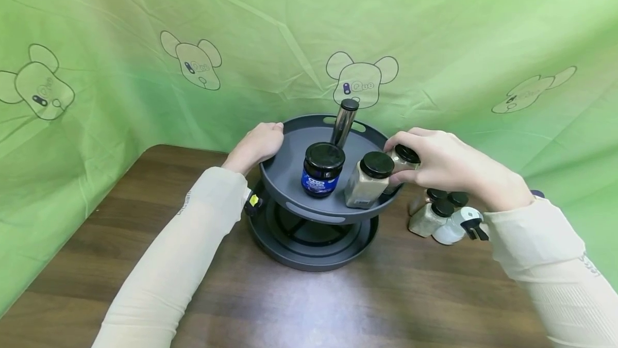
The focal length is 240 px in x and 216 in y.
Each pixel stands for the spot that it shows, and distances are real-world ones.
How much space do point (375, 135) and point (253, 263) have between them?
383 mm

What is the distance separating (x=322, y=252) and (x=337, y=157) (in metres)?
0.279

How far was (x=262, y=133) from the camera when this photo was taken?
1.249 ft

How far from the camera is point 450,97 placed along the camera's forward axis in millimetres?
426

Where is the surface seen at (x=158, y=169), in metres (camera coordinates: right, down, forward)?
(-0.380, -0.012, 0.603)

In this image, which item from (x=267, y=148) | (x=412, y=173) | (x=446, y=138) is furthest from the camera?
(x=267, y=148)

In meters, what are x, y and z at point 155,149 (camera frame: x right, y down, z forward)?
(-0.425, -0.076, 0.662)

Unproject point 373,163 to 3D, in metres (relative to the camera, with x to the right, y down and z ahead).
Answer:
(0.082, -0.015, 0.306)

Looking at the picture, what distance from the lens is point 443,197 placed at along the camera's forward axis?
0.532m

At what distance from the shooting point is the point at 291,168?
1.384 feet

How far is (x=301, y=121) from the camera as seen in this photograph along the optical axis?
484 millimetres

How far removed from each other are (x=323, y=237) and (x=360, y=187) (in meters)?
0.244

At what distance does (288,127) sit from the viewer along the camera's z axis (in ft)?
1.577

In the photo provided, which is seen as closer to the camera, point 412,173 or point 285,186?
point 412,173

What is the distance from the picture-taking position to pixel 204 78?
485 millimetres

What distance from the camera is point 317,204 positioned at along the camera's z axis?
37.9 cm

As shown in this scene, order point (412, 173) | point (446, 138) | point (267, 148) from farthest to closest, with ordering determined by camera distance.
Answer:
point (267, 148), point (412, 173), point (446, 138)

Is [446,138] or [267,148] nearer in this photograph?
[446,138]

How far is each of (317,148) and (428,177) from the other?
0.491 ft

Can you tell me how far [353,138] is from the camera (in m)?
0.477

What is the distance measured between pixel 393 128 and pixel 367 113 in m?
0.066

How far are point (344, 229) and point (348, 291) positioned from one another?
143mm
